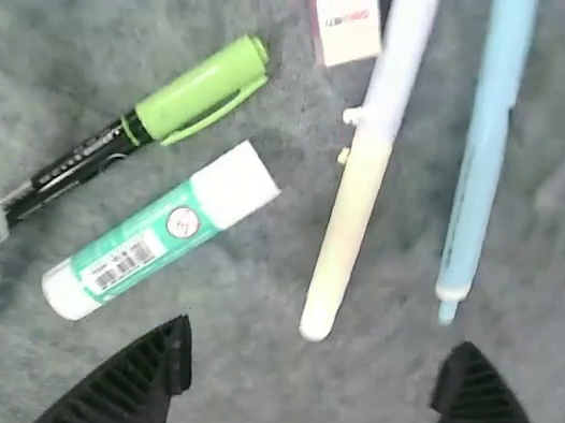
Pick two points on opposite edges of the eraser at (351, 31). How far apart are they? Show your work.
Real size ≈ 1.7 cm
Endpoints: (319, 34), (381, 30)
Size in pixels = √((381 − 319)² + (34 − 30)²) = 62 px
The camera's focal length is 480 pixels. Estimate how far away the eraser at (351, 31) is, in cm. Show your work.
Distance = focal length × real size / size in pixels = 480 × 1.7 / 62 = 13.2 cm
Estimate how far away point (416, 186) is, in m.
0.163
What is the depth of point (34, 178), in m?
0.160
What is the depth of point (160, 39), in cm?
14.8
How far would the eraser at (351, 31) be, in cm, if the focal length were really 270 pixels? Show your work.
Distance = focal length × real size / size in pixels = 270 × 1.7 / 62 = 7.4 cm
